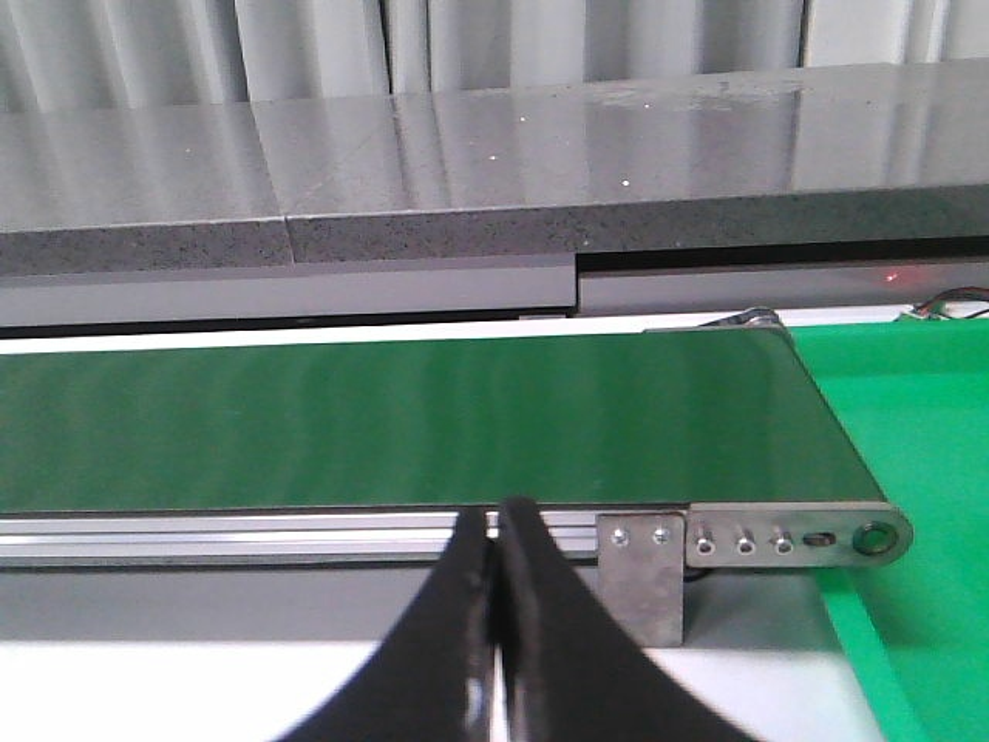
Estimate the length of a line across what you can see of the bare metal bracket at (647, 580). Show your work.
Physical size ≈ 3.3 cm
Edges: (598, 580), (683, 580)
Size in the image = 683 - 598 = 85 px
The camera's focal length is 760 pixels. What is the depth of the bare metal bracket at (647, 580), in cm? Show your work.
Depth = focal length × physical size / size in the image = 760 × 3.3 / 85 = 29.5 cm
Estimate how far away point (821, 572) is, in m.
0.309
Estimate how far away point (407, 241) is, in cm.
58.7
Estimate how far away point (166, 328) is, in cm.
64.9
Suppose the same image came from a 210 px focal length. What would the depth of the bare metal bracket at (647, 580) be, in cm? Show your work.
Depth = focal length × physical size / size in the image = 210 × 3.3 / 85 = 8.2 cm
